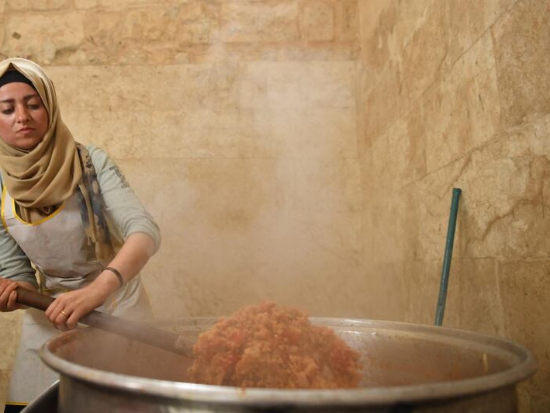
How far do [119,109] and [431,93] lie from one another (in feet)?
7.39

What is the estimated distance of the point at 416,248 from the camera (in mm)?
2069

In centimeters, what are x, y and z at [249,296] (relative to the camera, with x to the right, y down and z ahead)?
(-18, 62, 305)

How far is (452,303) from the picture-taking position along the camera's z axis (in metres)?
1.66

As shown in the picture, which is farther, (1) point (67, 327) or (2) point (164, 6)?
(2) point (164, 6)

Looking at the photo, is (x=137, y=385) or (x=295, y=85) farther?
(x=295, y=85)

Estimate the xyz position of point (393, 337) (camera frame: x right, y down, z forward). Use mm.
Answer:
(277, 305, 1034)

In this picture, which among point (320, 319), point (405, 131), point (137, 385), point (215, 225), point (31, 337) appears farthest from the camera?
point (215, 225)

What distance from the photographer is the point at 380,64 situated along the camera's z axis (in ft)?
8.74

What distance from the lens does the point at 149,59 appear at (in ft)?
10.6

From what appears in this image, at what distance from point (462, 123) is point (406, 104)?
2.03 ft

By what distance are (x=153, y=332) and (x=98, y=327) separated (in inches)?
5.5

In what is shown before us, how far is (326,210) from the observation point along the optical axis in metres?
3.15

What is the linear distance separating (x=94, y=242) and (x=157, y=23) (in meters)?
2.20

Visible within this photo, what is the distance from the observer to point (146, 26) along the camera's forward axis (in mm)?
3254

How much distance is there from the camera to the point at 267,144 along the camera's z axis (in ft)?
10.4

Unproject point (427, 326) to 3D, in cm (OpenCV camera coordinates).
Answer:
(34, 27, 99)

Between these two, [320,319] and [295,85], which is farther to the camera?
[295,85]

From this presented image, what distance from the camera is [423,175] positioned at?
1991 millimetres

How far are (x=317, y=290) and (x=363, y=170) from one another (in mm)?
897

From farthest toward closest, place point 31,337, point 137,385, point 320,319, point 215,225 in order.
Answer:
point 215,225, point 31,337, point 320,319, point 137,385

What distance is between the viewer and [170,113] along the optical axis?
3.19m

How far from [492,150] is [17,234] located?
169cm
